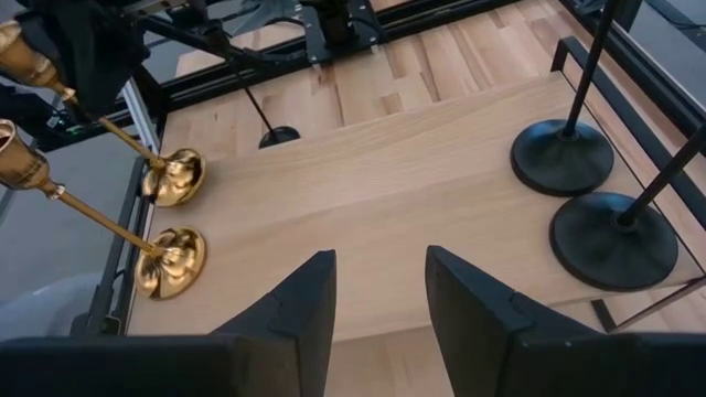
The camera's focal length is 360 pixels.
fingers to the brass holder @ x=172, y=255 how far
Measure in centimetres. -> 24.7 centimetres
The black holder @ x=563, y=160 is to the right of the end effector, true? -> yes
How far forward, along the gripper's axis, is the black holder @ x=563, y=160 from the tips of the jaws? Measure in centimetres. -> 15.6 centimetres
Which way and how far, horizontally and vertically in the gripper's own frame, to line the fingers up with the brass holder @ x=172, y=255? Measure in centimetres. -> 15.9 centimetres left, 9.2 centimetres down
